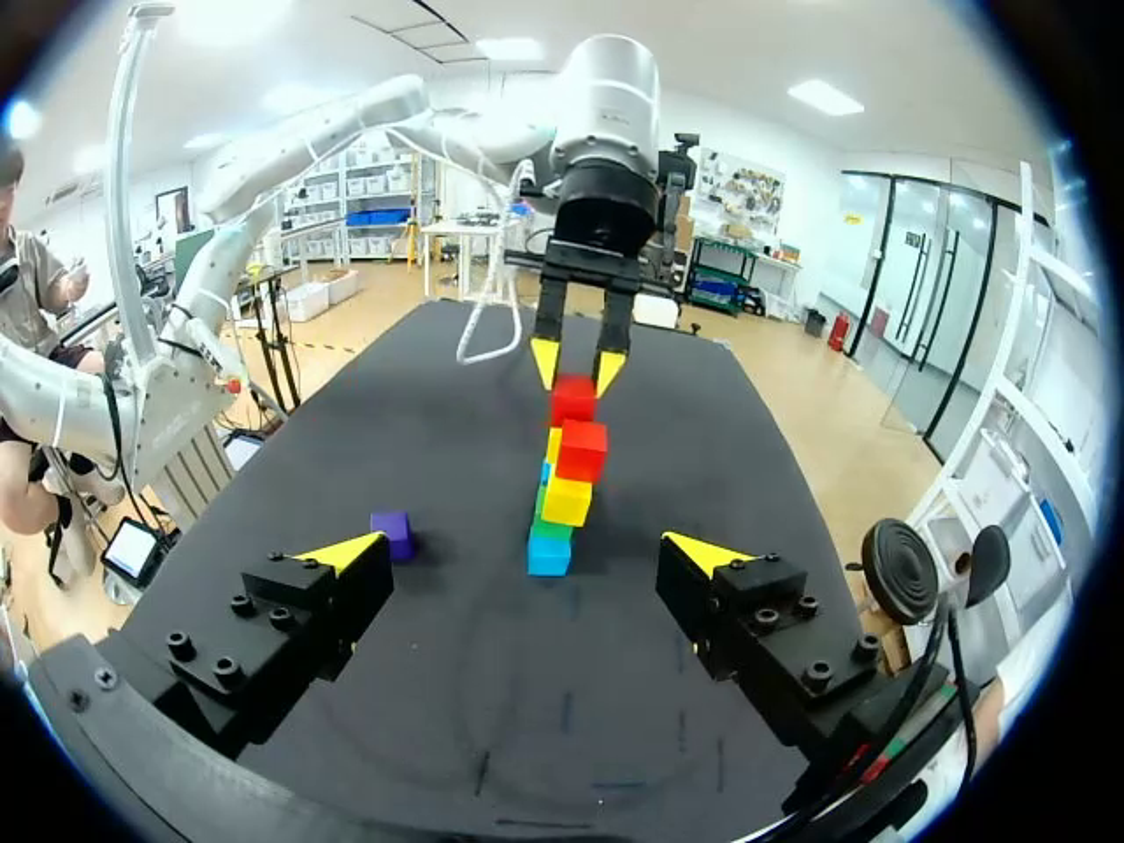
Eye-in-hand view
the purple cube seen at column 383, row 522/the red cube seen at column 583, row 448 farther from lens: the purple cube
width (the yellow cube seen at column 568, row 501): 1.2 inches
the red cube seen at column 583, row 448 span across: 1.2 inches
